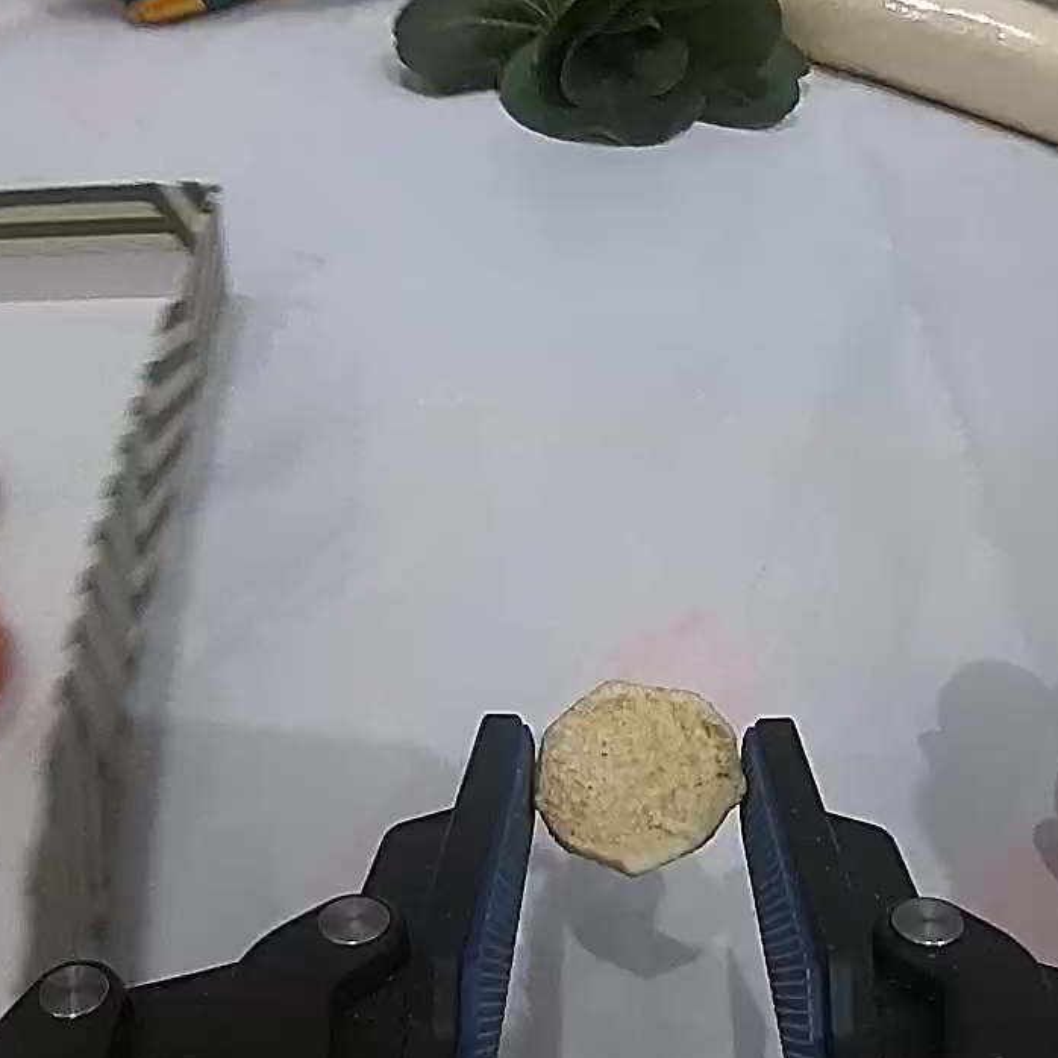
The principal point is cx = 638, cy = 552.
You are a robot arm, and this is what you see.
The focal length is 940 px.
### how far is the pale round slice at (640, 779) from the camera along each axis (x right, y up, z forward)? give three numbers in mm.
(1, -32, 114)

